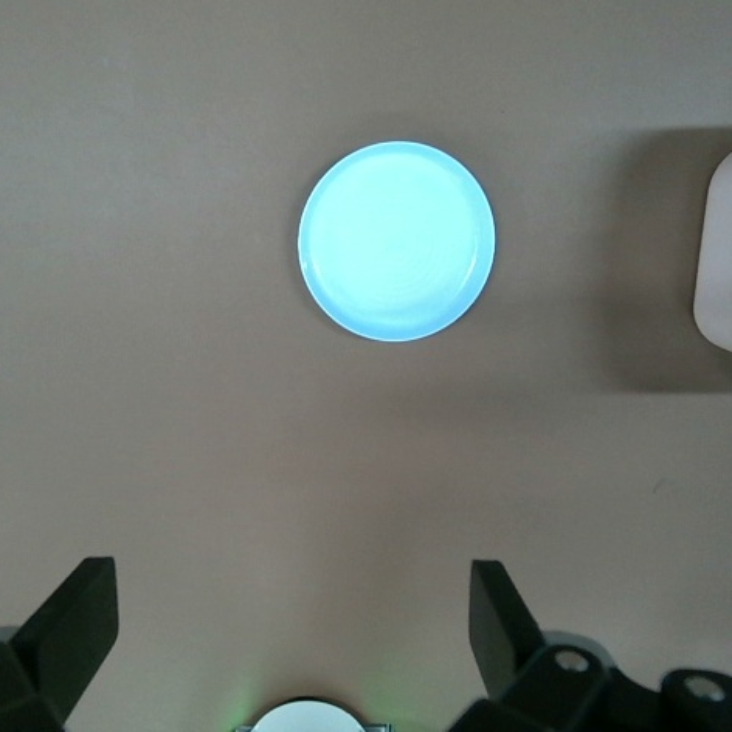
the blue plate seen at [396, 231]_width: 18.7 centimetres
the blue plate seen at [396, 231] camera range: 58.0 centimetres
